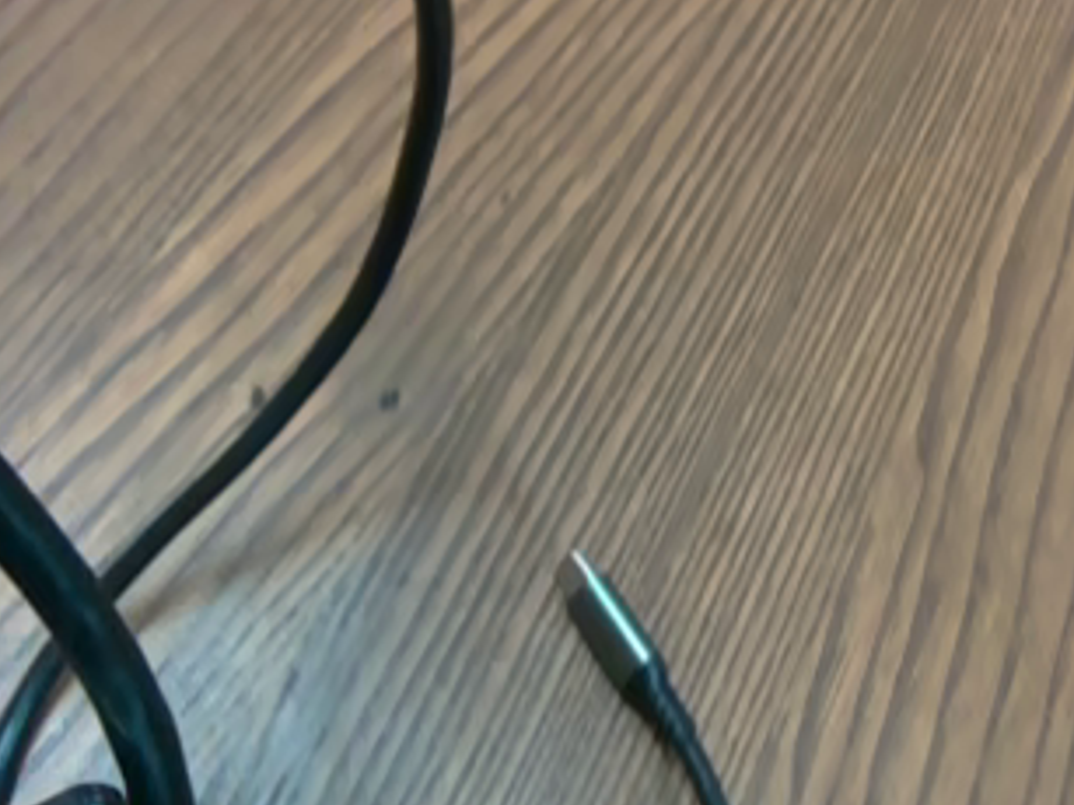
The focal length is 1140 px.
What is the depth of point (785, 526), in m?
0.248
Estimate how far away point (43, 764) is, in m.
0.198
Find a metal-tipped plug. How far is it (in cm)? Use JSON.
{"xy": [610, 628], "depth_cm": 22.8}
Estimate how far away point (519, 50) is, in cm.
29.0
